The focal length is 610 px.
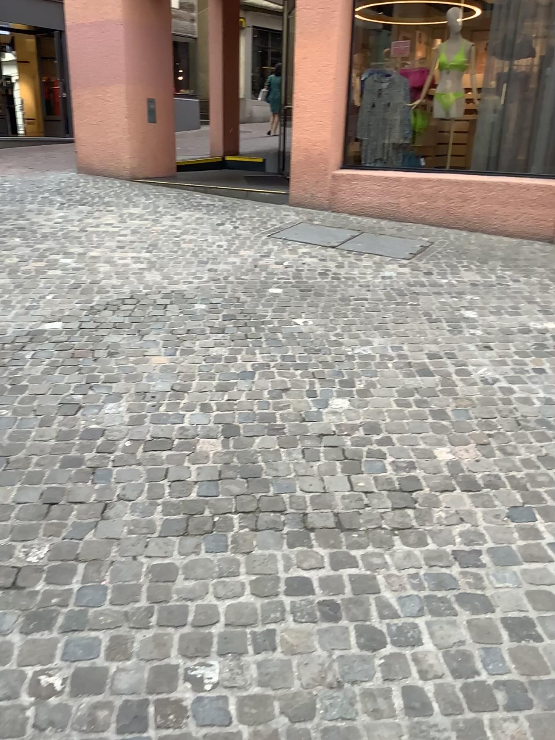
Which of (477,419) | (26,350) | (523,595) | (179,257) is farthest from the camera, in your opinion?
(179,257)

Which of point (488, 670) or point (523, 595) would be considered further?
point (523, 595)

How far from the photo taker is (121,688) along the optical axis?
161 centimetres

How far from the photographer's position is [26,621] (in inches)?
70.4

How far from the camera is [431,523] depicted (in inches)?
86.7

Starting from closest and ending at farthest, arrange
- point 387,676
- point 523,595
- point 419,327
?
point 387,676, point 523,595, point 419,327

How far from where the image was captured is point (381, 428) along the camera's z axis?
2764 millimetres

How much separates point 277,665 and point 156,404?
1.51 metres

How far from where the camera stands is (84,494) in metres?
2.34

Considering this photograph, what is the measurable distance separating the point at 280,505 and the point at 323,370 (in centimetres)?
111

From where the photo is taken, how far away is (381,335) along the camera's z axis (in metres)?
3.65

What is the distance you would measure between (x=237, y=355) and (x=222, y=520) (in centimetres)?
133

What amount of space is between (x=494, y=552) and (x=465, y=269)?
326cm

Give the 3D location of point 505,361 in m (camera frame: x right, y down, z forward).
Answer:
(1.25, 0.00, 3.36)

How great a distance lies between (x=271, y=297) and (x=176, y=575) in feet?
8.21

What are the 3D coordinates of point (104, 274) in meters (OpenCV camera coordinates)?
(-1.30, -0.66, 4.62)

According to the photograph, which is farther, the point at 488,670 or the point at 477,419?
the point at 477,419

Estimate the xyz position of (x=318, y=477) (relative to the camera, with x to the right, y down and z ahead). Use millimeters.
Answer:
(166, 459, 2451)

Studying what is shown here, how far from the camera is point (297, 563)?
6.62 feet

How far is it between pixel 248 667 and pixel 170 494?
822mm

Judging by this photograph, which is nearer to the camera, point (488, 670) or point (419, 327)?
point (488, 670)

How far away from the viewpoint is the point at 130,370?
324 cm

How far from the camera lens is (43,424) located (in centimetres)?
276
